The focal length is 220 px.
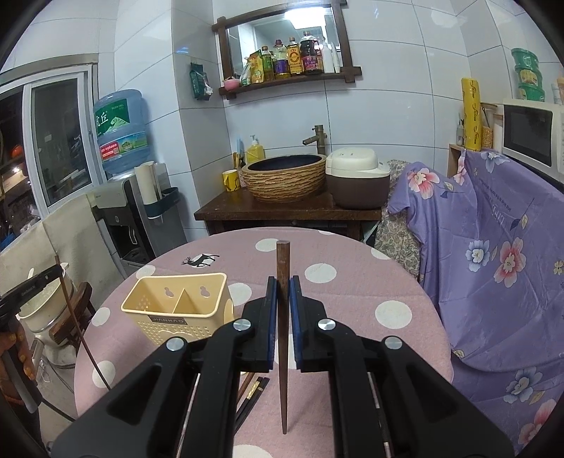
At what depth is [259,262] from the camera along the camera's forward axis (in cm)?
53.5

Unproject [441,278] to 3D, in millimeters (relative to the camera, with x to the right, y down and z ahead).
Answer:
(543, 174, 583)

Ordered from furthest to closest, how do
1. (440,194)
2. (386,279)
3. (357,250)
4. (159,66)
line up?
1. (159,66)
2. (440,194)
3. (357,250)
4. (386,279)

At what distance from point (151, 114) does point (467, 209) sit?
1450mm

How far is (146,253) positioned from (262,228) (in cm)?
60.1

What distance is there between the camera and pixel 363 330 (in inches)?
12.51

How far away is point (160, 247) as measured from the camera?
928mm

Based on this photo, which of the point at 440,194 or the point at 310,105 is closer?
the point at 440,194

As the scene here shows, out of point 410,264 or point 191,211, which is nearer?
point 410,264

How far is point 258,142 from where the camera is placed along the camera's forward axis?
1.140 meters

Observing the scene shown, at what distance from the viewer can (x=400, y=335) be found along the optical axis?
0.289m

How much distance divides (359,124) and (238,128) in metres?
0.680

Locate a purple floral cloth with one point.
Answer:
(494, 264)

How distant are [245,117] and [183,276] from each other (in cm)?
110.6

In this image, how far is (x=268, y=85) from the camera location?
3.134ft

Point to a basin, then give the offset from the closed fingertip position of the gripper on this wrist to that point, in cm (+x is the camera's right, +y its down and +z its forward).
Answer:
(286, 178), offset (1.2, -21.9, 66.1)

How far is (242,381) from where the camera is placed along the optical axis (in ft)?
0.852

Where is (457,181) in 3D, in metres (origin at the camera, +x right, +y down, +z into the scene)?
(0.748, -0.196, 0.689)

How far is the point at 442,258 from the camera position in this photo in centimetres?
58.5
